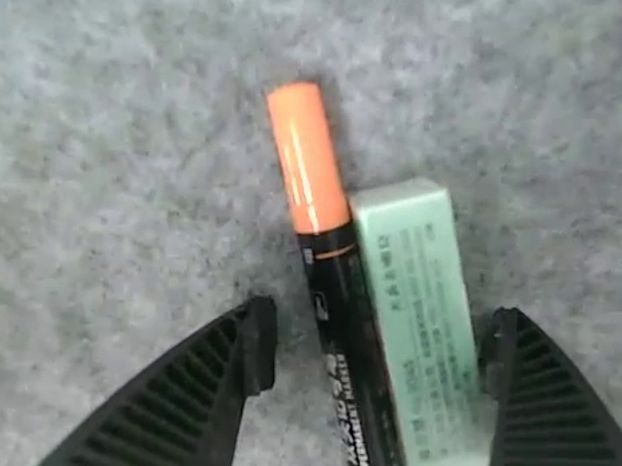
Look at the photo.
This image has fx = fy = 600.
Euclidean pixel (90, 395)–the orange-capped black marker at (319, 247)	0.06 m.
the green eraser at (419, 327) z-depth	0.11 m.
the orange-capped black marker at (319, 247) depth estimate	0.11 m.
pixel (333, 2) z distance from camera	0.11 m.
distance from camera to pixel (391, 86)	0.11 m.
